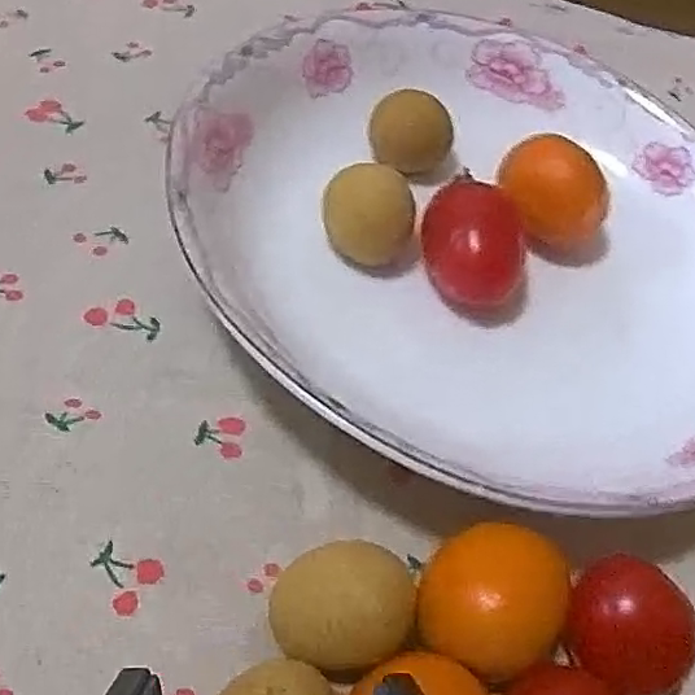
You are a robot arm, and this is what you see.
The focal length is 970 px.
Carrying the small orange near (498, 582) to the white floral plate near (650, 372) means a horizontal move to the right in the frame.
The vertical direction in the picture that takes the white floral plate near (650, 372) to the small orange near (498, 582) is down.
